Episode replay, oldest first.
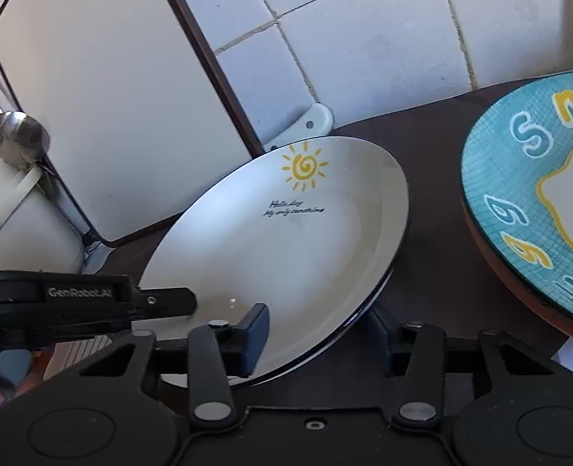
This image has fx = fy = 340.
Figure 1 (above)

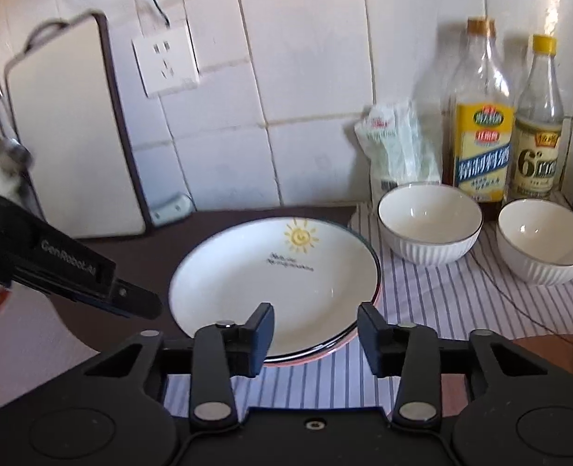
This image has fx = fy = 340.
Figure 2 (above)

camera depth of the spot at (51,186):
525 mm
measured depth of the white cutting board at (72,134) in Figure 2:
466 mm
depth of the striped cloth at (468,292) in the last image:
321 mm
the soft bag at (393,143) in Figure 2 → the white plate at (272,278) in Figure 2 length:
224 mm
